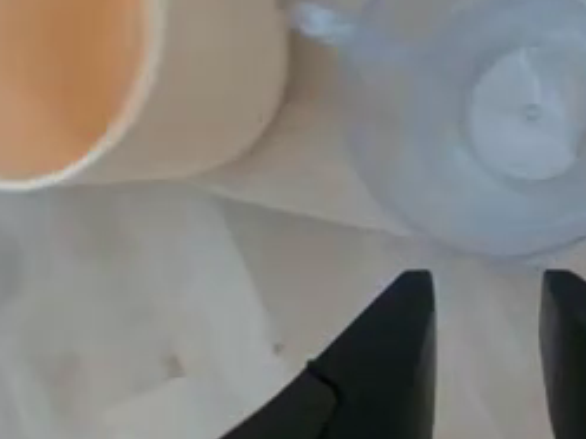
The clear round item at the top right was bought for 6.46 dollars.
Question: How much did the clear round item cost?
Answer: 6.46 dollars

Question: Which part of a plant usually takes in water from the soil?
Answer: The roots

Question: From this vantage point, how far off is the point at (518, 234)? Reply in plain English.
Answer: 23.5 centimeters from the camera.

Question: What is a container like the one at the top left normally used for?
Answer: Holding drinks

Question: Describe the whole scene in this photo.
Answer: A pale, cup-like container with an orange inside is at the top left, and a clear, round plastic item is at the top right. They are on a light, off-white surface with a few faint marks. Two black gripper fingers reach in from the bottom edge, and the picture is rather blurry.

